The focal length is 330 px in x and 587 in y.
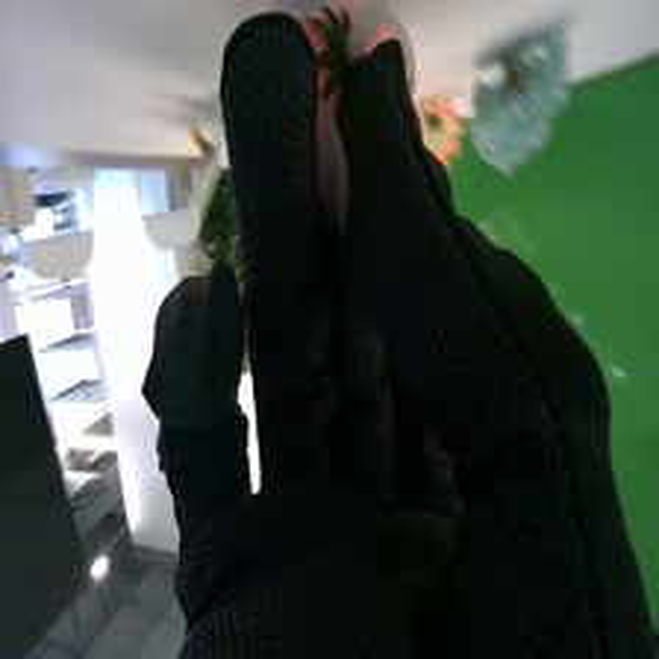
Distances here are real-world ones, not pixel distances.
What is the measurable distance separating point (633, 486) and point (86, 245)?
346.5 cm

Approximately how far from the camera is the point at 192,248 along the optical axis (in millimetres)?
3081

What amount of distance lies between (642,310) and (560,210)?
31.0 centimetres

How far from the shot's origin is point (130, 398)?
320.3 cm

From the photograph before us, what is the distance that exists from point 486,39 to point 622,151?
1.215 m

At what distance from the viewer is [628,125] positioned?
99.2 cm

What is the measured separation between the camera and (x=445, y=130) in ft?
0.730

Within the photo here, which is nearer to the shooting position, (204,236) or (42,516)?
(42,516)

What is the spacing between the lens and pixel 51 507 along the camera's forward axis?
2.374 ft

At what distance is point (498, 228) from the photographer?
119.4 cm

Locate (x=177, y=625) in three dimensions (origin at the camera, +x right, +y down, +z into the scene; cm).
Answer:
(-141.4, 153.4, 301.9)

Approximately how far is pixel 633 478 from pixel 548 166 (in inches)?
27.77

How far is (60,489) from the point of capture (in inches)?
29.30

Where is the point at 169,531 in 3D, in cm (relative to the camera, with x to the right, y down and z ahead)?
(-162.9, 114.3, 329.6)

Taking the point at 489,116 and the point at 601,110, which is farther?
the point at 601,110

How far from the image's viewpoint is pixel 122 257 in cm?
300.3

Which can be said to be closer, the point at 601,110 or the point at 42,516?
the point at 42,516
